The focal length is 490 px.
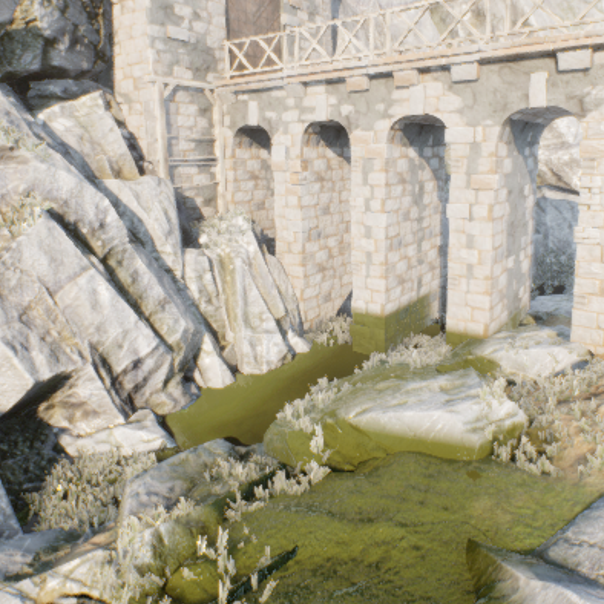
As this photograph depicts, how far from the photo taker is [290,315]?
15681 millimetres

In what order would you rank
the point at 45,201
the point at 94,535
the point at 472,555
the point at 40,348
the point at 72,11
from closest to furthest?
the point at 472,555
the point at 94,535
the point at 40,348
the point at 45,201
the point at 72,11

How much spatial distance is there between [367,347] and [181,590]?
8.84 metres

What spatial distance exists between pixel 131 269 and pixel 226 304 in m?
3.28

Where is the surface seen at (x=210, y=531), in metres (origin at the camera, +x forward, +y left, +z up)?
(7.63, 1.25, -3.18)

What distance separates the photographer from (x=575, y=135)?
73.1 ft

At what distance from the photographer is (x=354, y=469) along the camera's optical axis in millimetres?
8489

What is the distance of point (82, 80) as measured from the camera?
579 inches

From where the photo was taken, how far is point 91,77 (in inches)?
586

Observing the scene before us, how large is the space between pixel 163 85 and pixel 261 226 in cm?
590

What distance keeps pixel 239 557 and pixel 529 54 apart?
10.7 meters

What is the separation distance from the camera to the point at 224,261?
1534 cm

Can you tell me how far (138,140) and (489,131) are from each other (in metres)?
10.7

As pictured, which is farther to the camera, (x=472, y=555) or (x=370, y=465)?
(x=370, y=465)

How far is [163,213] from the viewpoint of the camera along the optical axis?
13892mm

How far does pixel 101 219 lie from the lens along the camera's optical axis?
11.9 metres

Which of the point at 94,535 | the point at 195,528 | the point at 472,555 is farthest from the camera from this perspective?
the point at 94,535

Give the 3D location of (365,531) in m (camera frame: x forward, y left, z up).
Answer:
(7.04, -0.89, -3.02)

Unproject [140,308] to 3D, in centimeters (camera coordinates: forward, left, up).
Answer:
(1233, 385, -8)

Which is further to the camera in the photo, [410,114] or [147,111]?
[147,111]

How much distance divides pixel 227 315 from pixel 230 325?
1.07 feet

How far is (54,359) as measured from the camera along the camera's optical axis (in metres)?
10.5
